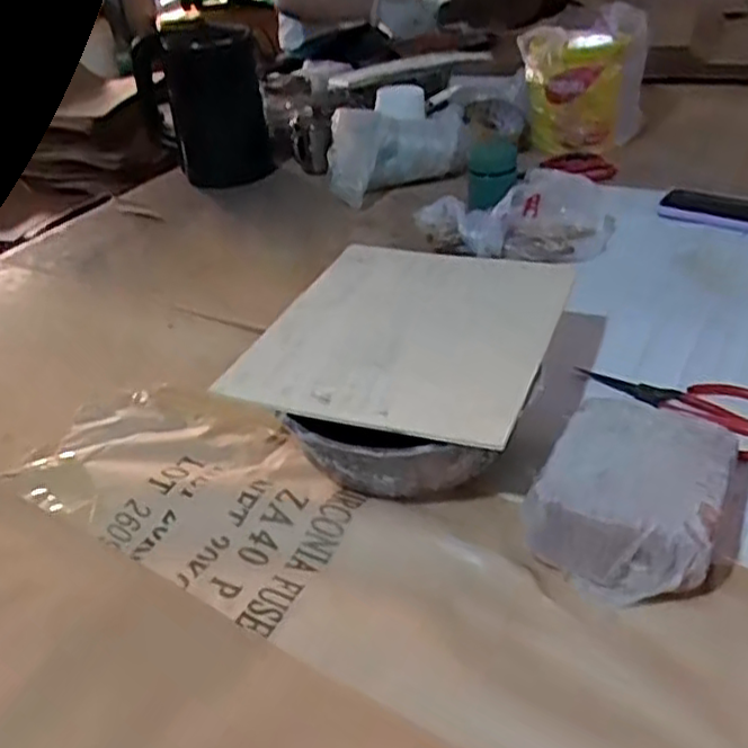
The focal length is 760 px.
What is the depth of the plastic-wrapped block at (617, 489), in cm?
53.2
